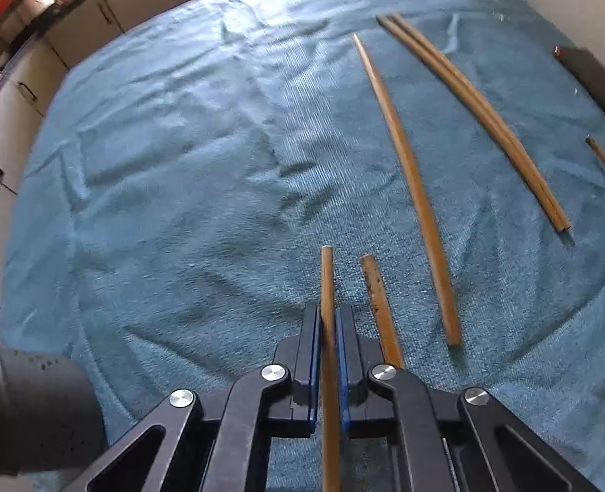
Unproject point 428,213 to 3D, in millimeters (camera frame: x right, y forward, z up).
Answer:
(65, 142, 17)

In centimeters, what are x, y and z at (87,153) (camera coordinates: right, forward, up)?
(-20.0, 21.1, 8.1)

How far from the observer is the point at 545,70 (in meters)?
0.173

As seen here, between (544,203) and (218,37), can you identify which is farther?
(218,37)

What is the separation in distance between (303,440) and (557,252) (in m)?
0.169

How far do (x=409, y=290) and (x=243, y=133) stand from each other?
139 mm

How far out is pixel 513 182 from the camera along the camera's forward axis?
0.143 meters

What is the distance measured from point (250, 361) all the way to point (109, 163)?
0.190 metres

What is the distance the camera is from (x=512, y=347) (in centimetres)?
11.4

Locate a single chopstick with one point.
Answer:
(408, 174)

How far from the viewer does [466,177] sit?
0.489 feet

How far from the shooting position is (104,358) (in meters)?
0.143

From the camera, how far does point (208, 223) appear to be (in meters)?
0.163

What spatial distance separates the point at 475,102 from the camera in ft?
0.534

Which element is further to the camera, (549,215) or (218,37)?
(218,37)

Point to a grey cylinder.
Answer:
(16,397)

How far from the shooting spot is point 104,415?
130 millimetres

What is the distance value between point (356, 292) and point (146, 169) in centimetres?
16.4

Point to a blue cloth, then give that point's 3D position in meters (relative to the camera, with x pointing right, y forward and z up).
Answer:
(176, 165), at (-0.086, 0.183, 0.053)

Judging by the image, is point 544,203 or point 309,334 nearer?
point 309,334
